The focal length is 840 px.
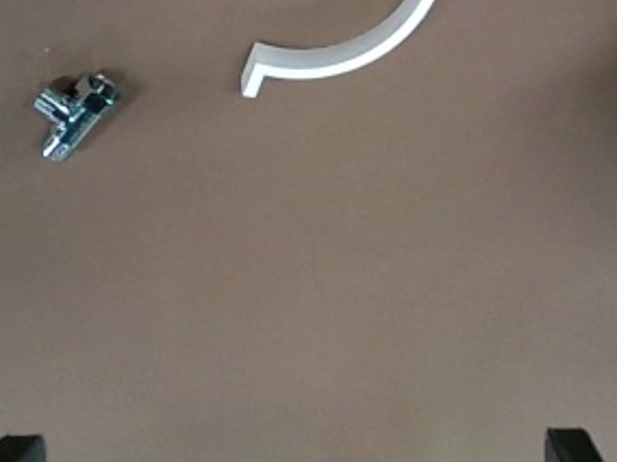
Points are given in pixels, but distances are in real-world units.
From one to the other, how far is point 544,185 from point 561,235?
0.045m

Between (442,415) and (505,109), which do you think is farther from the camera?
(442,415)

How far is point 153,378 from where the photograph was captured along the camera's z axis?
63.0 cm

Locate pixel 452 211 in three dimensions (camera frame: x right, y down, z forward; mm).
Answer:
(97, -14, 562)

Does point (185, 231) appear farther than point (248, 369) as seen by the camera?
No

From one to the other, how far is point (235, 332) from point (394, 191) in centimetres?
15.6

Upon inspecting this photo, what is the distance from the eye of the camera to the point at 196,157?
0.528 m

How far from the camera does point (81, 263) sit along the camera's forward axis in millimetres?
568

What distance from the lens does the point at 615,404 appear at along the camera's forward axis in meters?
0.679

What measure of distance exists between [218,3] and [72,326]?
0.256 metres

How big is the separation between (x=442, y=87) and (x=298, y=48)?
93 mm

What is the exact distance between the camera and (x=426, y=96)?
51.3 centimetres

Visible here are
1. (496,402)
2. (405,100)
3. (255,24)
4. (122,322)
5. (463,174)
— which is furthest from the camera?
(496,402)

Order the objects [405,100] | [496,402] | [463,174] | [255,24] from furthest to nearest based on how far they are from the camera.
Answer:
[496,402], [463,174], [405,100], [255,24]

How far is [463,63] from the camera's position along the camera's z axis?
501 millimetres

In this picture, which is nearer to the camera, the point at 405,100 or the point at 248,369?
the point at 405,100

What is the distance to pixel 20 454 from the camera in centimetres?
14.7

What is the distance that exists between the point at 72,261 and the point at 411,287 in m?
0.230

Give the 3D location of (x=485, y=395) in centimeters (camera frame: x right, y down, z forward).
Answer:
(13.7, 12.6, 66.2)

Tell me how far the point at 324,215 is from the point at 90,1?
20.0 centimetres

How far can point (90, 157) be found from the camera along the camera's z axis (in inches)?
20.61

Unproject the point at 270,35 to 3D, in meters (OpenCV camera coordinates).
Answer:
(-0.022, -0.114, 0.484)

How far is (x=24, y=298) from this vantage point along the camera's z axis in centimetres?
58.1
